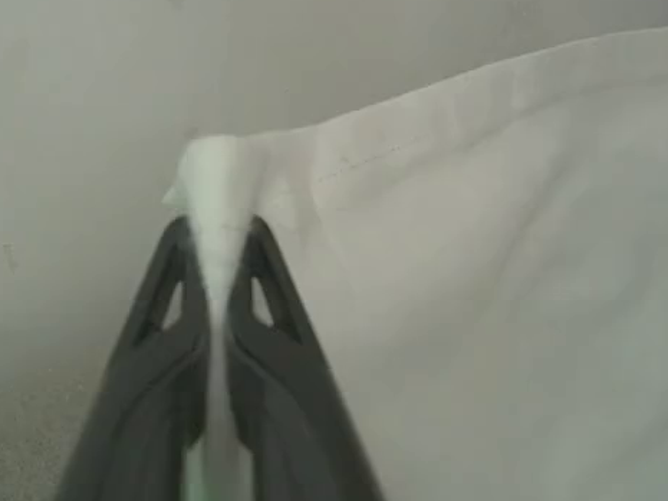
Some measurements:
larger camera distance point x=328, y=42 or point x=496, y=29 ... point x=496, y=29
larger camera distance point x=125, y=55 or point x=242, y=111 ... point x=242, y=111
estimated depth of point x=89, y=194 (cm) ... 41.6
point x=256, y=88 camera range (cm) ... 45.2
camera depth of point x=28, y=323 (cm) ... 44.1
